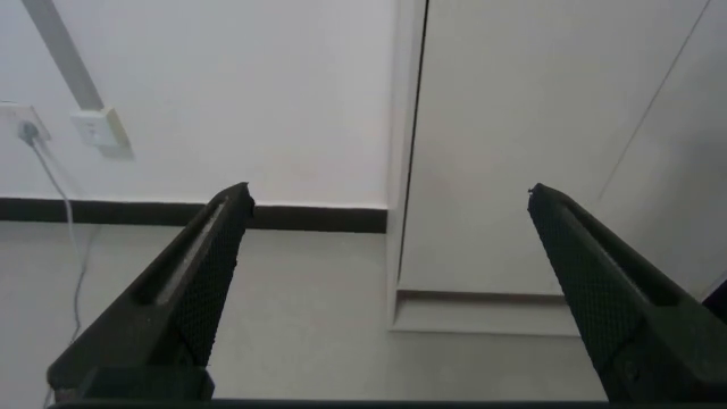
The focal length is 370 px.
Query: For the spot at pixel (143, 76) and the spot at pixel (484, 269), which is farther from the camera?
Result: spot at pixel (143, 76)
Query: the depth at the spot at pixel (170, 81) in centimetres? Just the number.
Result: 59.1
Query: What is the depth value of the spot at pixel (163, 75) in centimetres? Just the number.
Result: 58.6
